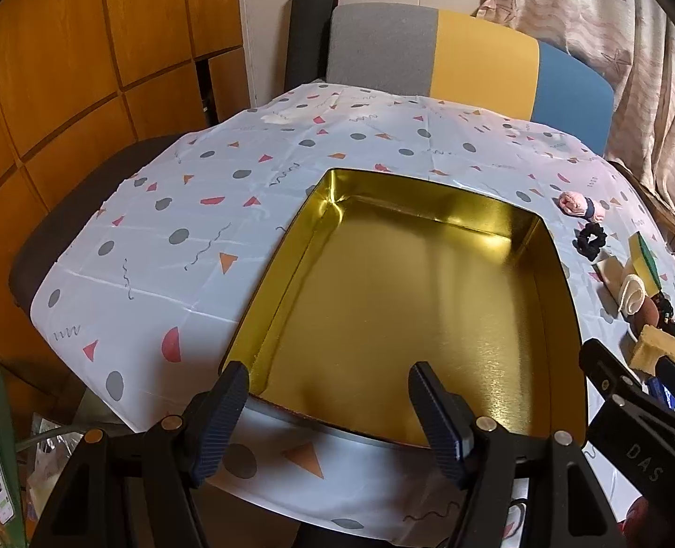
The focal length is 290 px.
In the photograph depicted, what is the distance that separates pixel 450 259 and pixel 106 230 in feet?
1.633

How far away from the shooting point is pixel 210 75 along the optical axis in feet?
2.895

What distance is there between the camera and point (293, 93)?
0.761 meters

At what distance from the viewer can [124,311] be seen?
0.253 metres

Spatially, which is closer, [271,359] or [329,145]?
[271,359]

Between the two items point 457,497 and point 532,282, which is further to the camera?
point 532,282

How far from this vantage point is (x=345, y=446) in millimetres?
182

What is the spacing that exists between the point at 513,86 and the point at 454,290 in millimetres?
921

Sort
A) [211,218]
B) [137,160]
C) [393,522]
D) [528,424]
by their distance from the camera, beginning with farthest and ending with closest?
[137,160] > [211,218] > [528,424] > [393,522]

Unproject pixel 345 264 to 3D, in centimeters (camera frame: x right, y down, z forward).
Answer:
(0.8, -0.9, 29.3)

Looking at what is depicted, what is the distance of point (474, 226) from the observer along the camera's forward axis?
0.332 meters

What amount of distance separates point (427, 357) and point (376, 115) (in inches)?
21.09

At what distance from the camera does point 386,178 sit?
0.327m

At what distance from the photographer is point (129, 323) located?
0.244 m

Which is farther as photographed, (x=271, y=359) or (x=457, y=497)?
(x=271, y=359)

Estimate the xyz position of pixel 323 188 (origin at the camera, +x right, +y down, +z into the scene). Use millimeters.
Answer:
(-16, -98, 321)

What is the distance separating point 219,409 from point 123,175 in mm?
633

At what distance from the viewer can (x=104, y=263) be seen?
30.2 cm

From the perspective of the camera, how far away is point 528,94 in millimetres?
687

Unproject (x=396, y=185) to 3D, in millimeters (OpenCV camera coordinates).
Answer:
(71, -106, 329)

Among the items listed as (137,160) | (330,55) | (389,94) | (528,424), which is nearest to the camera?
(528,424)

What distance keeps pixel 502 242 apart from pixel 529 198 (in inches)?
7.16

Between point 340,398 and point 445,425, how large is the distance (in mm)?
143
